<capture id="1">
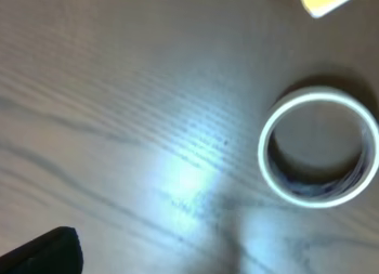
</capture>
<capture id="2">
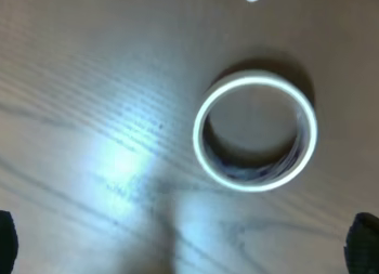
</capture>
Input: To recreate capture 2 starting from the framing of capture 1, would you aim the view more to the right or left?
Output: right
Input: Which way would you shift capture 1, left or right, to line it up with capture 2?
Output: left
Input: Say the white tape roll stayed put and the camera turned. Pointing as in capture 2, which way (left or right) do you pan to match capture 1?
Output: left
